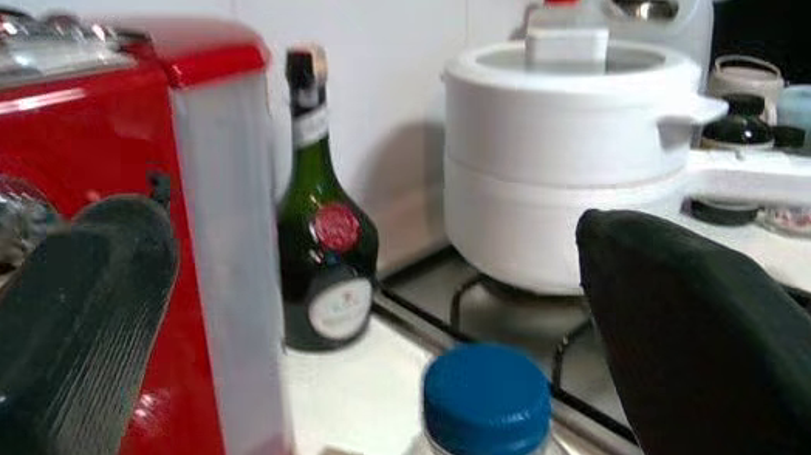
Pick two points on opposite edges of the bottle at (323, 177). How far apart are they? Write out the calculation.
Physical span ~ 24.0 cm
Opposite edges: (315, 47), (334, 347)
Apparent span = sqrt((334 - 315)**2 + (347 - 47)**2) = 301 px
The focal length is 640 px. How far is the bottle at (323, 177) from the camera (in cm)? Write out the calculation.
Depth = focal length * physical span / apparent span = 640 * 24.0 / 301 = 51.0 cm
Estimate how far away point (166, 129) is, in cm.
24.6
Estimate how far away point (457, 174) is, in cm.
51.0
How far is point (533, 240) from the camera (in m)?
0.472
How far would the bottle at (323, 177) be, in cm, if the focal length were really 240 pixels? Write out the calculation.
Depth = focal length * physical span / apparent span = 240 * 24.0 / 301 = 19.1 cm
